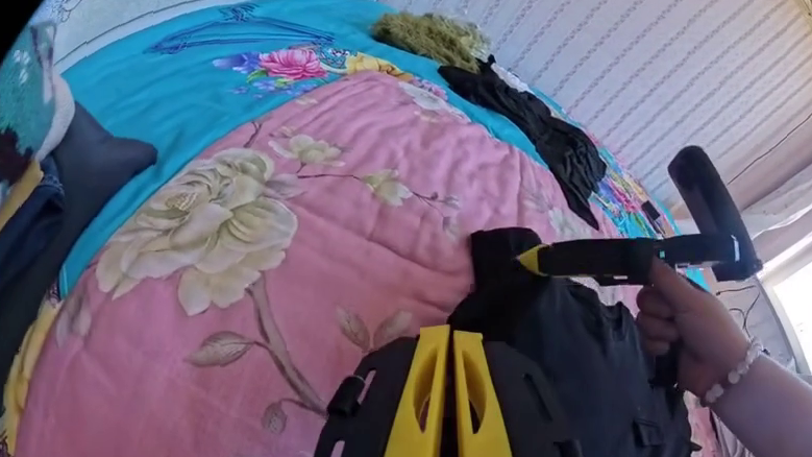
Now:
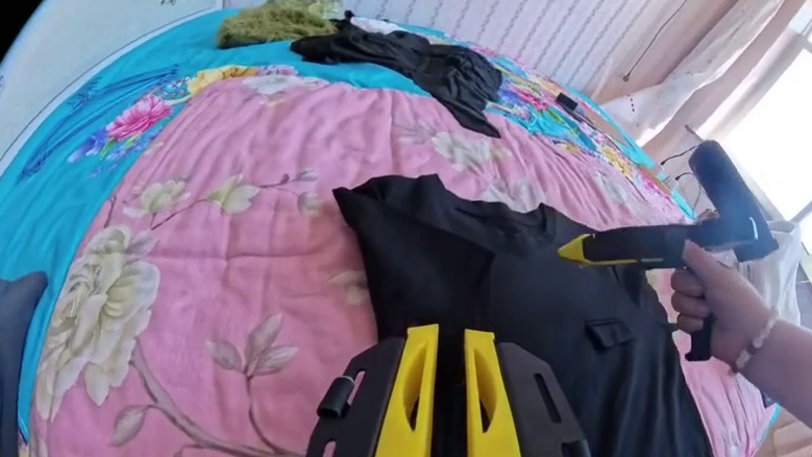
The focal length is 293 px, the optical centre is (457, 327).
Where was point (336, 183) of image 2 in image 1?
[473, 220]
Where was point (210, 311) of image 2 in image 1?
[345, 282]
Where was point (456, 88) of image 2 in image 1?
[570, 169]
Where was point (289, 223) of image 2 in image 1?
[433, 238]
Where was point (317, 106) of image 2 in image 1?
[464, 141]
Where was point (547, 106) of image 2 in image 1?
[635, 210]
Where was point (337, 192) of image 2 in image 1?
[475, 231]
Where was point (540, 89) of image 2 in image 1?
[631, 190]
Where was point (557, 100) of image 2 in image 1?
[643, 206]
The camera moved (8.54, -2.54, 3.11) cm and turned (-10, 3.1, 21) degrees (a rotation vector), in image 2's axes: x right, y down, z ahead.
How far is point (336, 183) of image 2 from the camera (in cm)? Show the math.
Same point in image 1: (473, 220)
Lens distortion: too large to triangulate
Depth ~ 31.3 cm
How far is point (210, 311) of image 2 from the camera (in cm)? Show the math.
Same point in image 1: (345, 282)
Lens distortion: too large to triangulate
Depth ~ 19.4 cm
